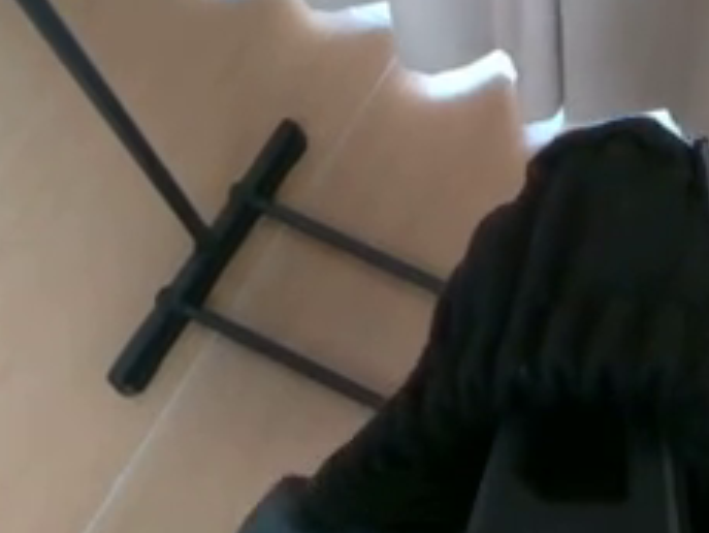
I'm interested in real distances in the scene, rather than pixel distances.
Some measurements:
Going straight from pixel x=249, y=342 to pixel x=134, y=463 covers 0.19 meters.
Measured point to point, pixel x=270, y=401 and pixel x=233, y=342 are 0.09 meters apart.
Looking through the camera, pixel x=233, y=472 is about 1.26 meters away.
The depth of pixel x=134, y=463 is 1.29 meters.
